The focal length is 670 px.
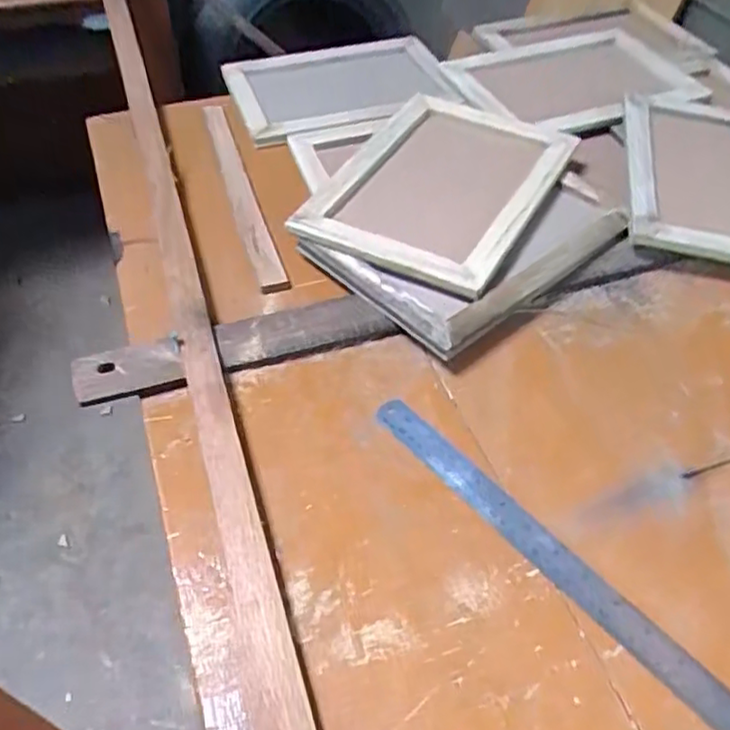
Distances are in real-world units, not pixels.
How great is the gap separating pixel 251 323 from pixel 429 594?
281mm

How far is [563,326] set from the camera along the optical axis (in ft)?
2.045

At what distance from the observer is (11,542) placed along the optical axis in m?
1.313

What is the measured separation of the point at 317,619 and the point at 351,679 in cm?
4.4

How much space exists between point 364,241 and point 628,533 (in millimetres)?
345

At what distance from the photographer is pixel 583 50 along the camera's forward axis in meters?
0.967

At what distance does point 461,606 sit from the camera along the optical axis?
0.457m

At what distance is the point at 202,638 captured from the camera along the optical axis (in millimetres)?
441

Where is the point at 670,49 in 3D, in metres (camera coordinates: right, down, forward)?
(0.483, -0.500, 1.062)

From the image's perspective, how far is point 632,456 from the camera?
0.533 metres

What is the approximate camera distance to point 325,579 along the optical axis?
46.8 cm

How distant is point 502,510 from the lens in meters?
0.507

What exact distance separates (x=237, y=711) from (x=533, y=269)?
1.477 ft

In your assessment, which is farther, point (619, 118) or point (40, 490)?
point (40, 490)

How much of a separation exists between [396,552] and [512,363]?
204mm

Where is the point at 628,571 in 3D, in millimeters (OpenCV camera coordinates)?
(185, 145, 470)

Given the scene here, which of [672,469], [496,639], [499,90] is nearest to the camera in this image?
[496,639]

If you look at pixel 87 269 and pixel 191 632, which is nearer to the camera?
pixel 191 632

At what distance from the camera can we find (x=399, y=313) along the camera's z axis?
60.8 cm

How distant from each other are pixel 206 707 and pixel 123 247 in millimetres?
471

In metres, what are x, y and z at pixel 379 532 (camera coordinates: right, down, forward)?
(0.011, 0.122, 0.491)

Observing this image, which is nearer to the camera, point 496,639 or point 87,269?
point 496,639

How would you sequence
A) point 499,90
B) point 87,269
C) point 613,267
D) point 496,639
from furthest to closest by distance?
1. point 87,269
2. point 499,90
3. point 613,267
4. point 496,639
